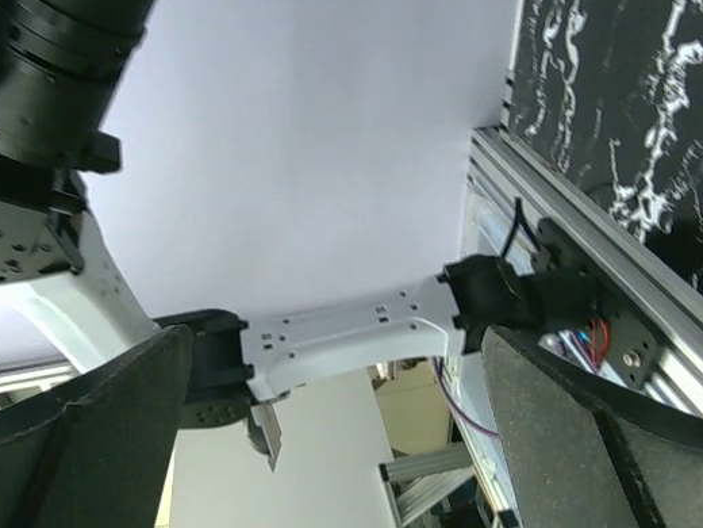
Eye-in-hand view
1. Tell me: the surface at column 365, row 402 or the surface at column 449, row 58, which is nearer the camera? Reply in plain English.
The surface at column 449, row 58 is in front.
2. So how far away from us is the surface at column 438, row 477 in this picture? Round it. Reply in plain English.
About 242 centimeters.
3. Give me the depth of the surface at column 410, row 85. Round it. Reply in plain English.
Estimated at 68 centimeters.
